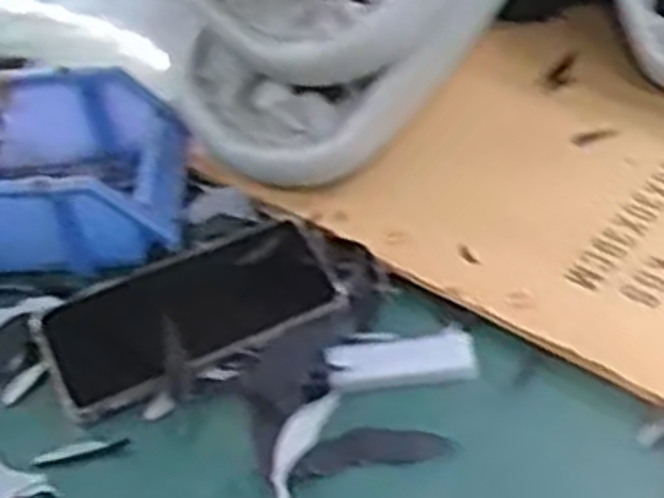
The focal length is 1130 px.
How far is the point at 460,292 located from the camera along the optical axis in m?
0.660

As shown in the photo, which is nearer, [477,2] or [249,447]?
[249,447]

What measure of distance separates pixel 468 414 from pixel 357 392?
0.062 m

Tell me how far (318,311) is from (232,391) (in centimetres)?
6.9

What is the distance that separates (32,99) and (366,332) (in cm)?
27.2

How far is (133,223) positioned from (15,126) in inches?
4.80

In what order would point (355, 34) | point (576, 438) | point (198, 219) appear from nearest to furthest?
point (576, 438)
point (355, 34)
point (198, 219)

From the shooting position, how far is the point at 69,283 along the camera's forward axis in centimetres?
70.0

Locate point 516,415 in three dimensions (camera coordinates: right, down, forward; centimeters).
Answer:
(10.0, 9.1, 60.7)

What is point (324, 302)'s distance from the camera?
0.661 m

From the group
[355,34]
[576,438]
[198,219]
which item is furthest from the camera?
[198,219]

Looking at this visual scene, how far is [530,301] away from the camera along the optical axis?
64.9 centimetres

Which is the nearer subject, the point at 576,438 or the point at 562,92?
the point at 576,438

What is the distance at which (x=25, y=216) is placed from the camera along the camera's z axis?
2.185 ft

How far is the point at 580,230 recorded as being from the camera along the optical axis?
0.674 m

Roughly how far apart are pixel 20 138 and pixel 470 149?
11.39 inches

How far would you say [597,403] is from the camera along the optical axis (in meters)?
0.603

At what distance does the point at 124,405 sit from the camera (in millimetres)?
628

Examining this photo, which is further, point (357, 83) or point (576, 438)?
point (357, 83)

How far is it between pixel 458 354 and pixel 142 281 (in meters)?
0.190

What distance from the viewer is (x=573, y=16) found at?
0.852 meters

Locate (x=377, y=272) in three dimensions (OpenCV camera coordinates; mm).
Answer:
(27, 14, 675)

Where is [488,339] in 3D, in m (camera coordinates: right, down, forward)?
(0.090, 0.052, 0.642)
